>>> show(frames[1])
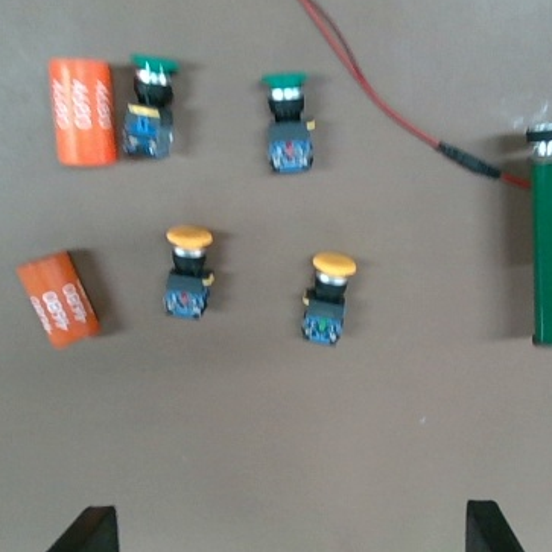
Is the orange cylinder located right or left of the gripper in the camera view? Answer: left
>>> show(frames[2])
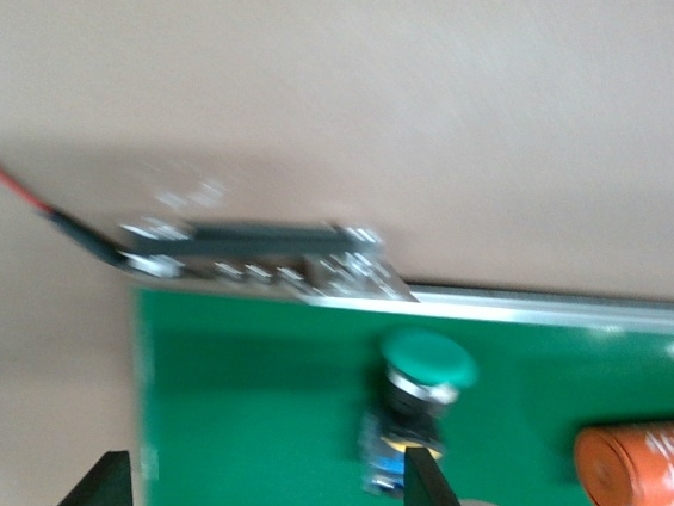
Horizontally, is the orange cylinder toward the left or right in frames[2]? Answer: right
